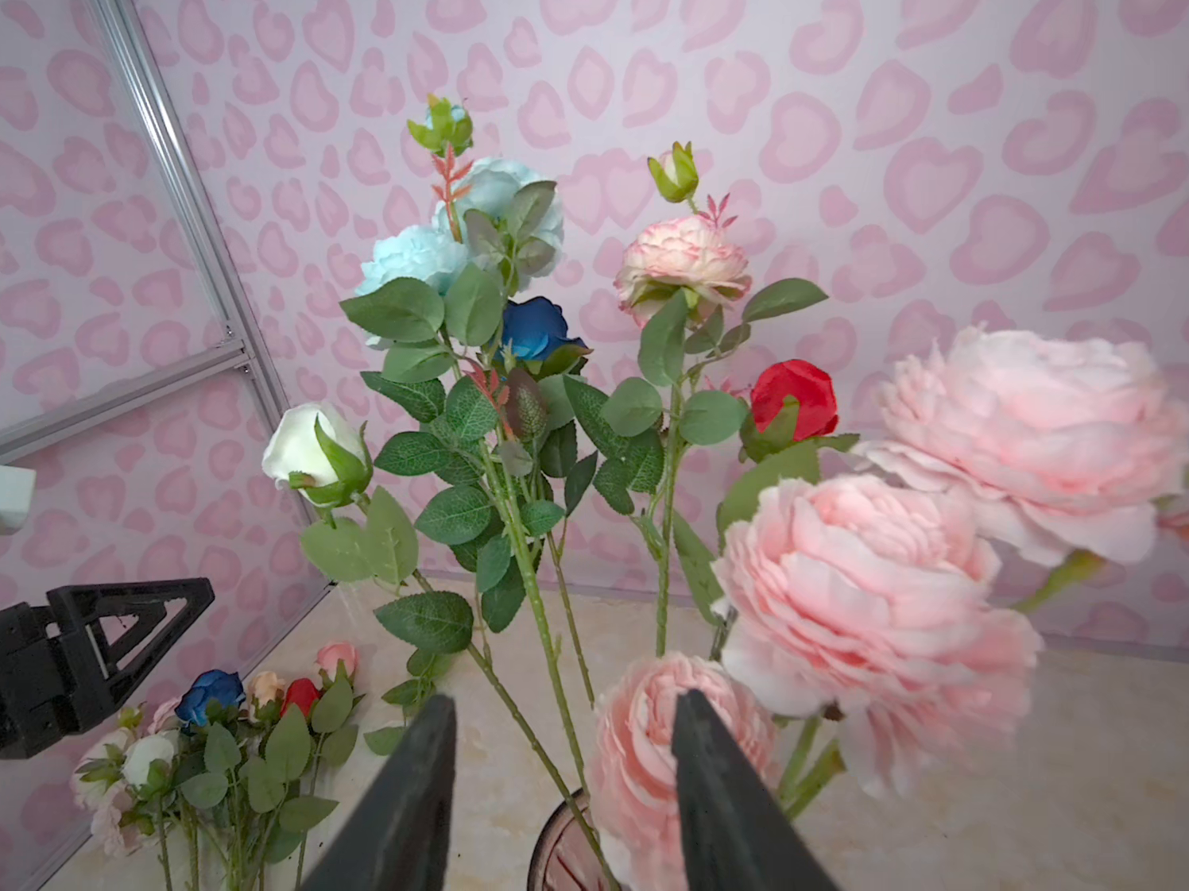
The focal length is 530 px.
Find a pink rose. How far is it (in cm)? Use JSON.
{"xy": [1034, 422], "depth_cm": 13.0}
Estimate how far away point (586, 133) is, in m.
0.570
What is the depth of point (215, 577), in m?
0.809
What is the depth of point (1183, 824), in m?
0.411
